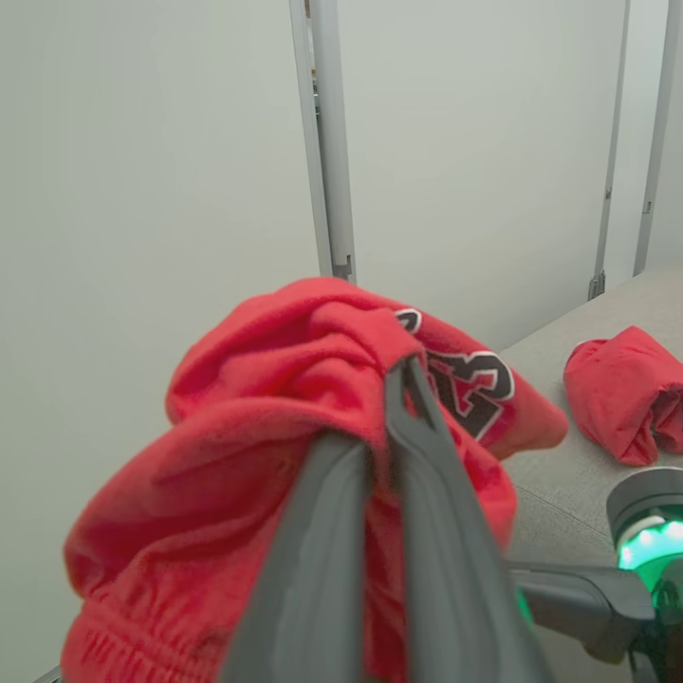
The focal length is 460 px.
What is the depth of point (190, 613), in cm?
9.7
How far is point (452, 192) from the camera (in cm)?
94.7
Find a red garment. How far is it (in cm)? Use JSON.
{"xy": [636, 395], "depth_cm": 45.6}
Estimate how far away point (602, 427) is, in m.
0.48
